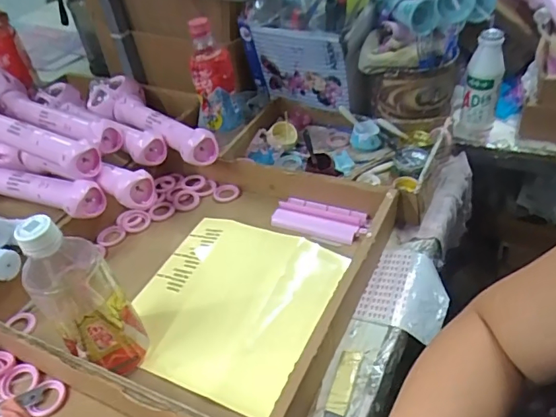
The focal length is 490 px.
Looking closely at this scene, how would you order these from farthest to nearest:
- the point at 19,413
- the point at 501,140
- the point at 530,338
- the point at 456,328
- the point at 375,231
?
the point at 501,140 > the point at 375,231 > the point at 19,413 > the point at 456,328 > the point at 530,338

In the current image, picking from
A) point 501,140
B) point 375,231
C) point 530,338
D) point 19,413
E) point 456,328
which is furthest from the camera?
point 501,140

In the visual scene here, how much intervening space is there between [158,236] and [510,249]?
665 millimetres

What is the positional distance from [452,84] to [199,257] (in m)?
0.476

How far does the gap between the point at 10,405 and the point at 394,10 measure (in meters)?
0.703

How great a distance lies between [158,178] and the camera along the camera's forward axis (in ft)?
2.419

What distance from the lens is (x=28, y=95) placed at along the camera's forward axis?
82.8 centimetres

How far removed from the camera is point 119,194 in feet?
1.975

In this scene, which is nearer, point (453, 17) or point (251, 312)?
point (251, 312)

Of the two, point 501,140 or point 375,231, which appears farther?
point 501,140

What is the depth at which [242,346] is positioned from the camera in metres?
0.492

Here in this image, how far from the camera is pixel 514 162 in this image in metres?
0.757

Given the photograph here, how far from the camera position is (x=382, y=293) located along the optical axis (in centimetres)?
54.0

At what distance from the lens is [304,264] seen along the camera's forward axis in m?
0.551

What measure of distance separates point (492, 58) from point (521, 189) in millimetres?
342

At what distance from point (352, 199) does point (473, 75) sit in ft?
0.938

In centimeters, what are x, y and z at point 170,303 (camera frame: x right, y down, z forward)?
(-12.1, 10.7, 54.5)

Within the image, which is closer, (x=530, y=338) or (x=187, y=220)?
(x=530, y=338)

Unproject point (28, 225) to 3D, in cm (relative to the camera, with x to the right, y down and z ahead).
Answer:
(-19.8, 1.3, 38.9)

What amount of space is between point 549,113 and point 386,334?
44.9cm

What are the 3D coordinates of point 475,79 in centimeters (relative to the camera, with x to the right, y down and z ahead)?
(29.2, -19.1, 72.3)

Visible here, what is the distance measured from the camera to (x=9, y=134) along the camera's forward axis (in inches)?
25.73

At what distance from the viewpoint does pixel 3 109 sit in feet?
2.496
